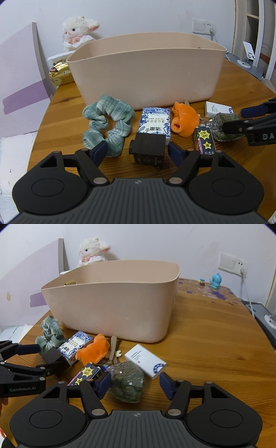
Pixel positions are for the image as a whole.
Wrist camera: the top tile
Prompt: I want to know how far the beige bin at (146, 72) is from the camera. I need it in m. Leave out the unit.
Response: 0.183

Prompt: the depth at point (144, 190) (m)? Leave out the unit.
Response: 0.053

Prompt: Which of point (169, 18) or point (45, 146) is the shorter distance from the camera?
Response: point (45, 146)

